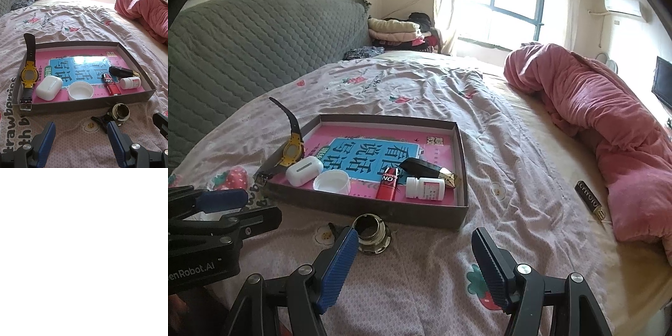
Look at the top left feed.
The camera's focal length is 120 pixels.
Operator: Estimate the distance between the camera and the white pill bottle @ [130, 83]. Use centimetres. No need to be exact. Answer in a sentence.
Robot: The camera depth at the white pill bottle @ [130, 83] is 25 cm.
Operator: Measure the width of the white pill bottle @ [130, 83] from the image. Use centimetres. No need to be exact. Answer in a sentence.
Robot: Width-wise, the white pill bottle @ [130, 83] comes in at 3 cm.
Operator: Check which of the shallow brown box tray @ [131, 58] and the small black clip @ [99, 120] is farther from the camera. Answer in a sentence.
Robot: Depth comparison of the shallow brown box tray @ [131, 58] and the small black clip @ [99, 120]: the farther is the shallow brown box tray.
